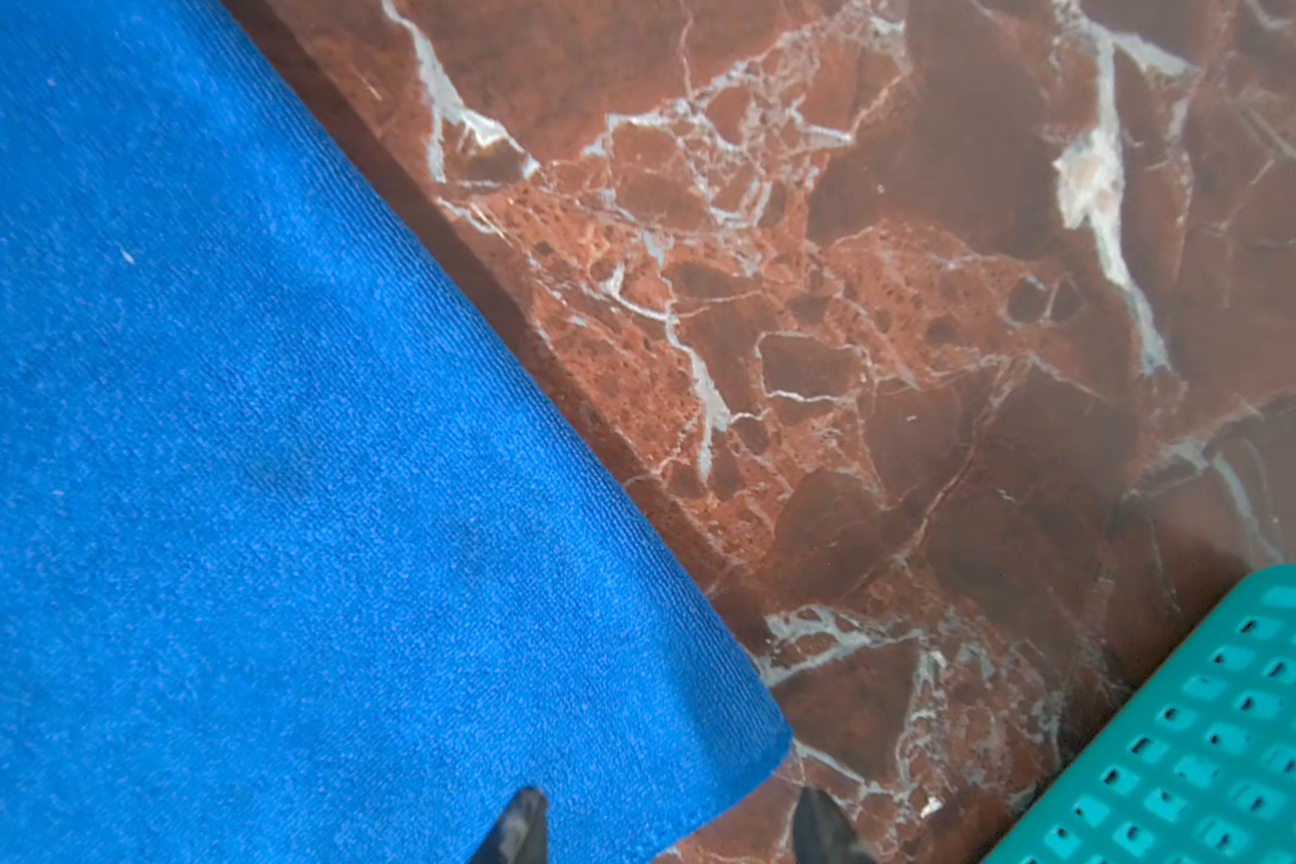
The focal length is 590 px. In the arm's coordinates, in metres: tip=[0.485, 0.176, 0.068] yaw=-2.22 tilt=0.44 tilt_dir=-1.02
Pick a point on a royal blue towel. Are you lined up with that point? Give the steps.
Royal blue towel: at (265, 593)
Going straight down, the gripper lands at: (623, 688)
Offset right in the picture ≈ -0.079 m
Offset up in the picture ≈ 0.024 m
Picture right, in the arm's axes = (cos(yaw), sin(yaw)) = (cos(-2.22), sin(-2.22)) = (-0.605, -0.797)
Picture up, in the arm's axes = (-sin(yaw), cos(yaw)) = (0.797, -0.605)
Move = offset right · picture right + offset up · picture up = -0.079 · (-0.605, -0.797) + 0.024 · (0.797, -0.605) = (0.067, 0.048) m
Target = tip + move = (0.485, 0.176) + (0.067, 0.048) = (0.552, 0.224) m
Length of the move = √(0.067² + 0.048²) = 0.082 m
Lined up (within 0.02 m)? 0.082 ≥ 0.02, so no
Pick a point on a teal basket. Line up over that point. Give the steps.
Teal basket: at (1272, 835)
Going straight down, the gripper lands at: (623, 688)
Offset right in the picture ≈ 0.125 m
Offset up in the picture ≈ -0.017 m
Picture right, in the arm's axes = (cos(yaw), sin(yaw)) = (cos(-2.22), sin(-2.22)) = (-0.605, -0.797)
Picture up, in the arm's axes = (-sin(yaw), cos(yaw)) = (0.797, -0.605)
Move = offset right · picture right + offset up · picture up = 0.125 · (-0.605, -0.797) + (-0.017) · (0.797, -0.605) = (-0.089, -0.089) m
Target = tip + move = (0.485, 0.176) + (-0.089, -0.089) = (0.396, 0.087) m
Length of the move = √((-0.089)² + (-0.089)²) = 0.126 m
Lined up to begin with (within 0.02 m)? 0.126 ≥ 0.02, so no
